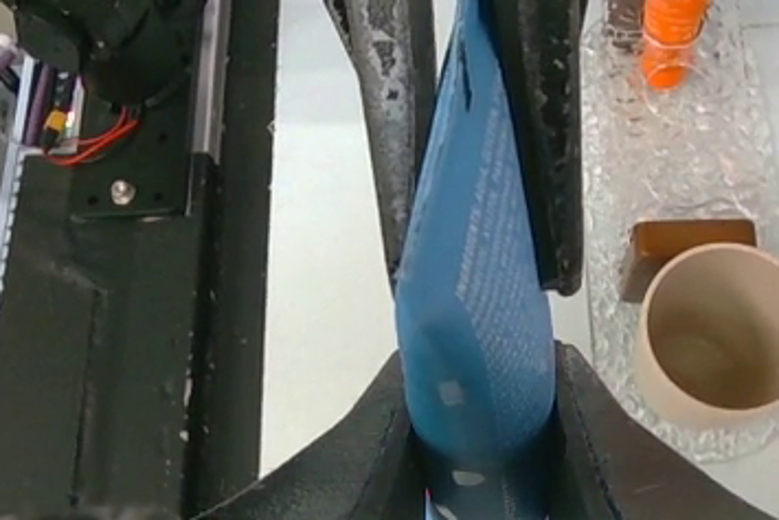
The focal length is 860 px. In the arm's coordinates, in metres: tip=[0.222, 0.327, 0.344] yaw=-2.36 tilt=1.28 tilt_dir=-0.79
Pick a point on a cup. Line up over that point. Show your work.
Cup: pixel (731, 321)
Going straight down, the gripper lands at: (487, 363)
Offset right in the picture ≈ 0.118 m
Offset up in the picture ≈ 0.099 m
Picture right, in the arm's axes = (cos(yaw), sin(yaw)) = (cos(-2.36), sin(-2.36)) = (-0.710, -0.704)
Picture up, in the arm's axes = (-sin(yaw), cos(yaw)) = (0.704, -0.710)
Move = offset right × picture right + offset up × picture up = 0.118 × (-0.710, -0.704) + 0.099 × (0.704, -0.710) = (-0.014, -0.153) m
Goal = tip + move = (0.222, 0.327) + (-0.014, -0.153) = (0.208, 0.174) m
Length of the move = √((-0.014)² + (-0.153)²) = 0.154 m
Lined up before the move (within 0.02 m)? 0.154 ≥ 0.02, so no
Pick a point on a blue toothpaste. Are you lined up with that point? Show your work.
Blue toothpaste: pixel (472, 306)
Going straight down, the gripper lands at: (487, 363)
Offset right in the picture ≈ 0.000 m
Offset up in the picture ≈ -0.011 m, after correcting for the viewing angle (in raw pixels, the point is above the landing spot)
Picture right, in the arm's axes = (cos(yaw), sin(yaw)) = (cos(-2.36), sin(-2.36)) = (-0.710, -0.704)
Picture up, in the arm's axes = (-sin(yaw), cos(yaw)) = (0.704, -0.710)
Move = offset right × picture right + offset up × picture up = 0.000 × (-0.710, -0.704) + (-0.011) × (0.704, -0.710) = (-0.008, 0.008) m
Goal = tip + move = (0.222, 0.327) + (-0.008, 0.008) = (0.214, 0.335) m
Length of the move = √((-0.008)² + 0.008²) = 0.011 m
Lined up (within 0.02 m)? 0.011 < 0.02, so yes
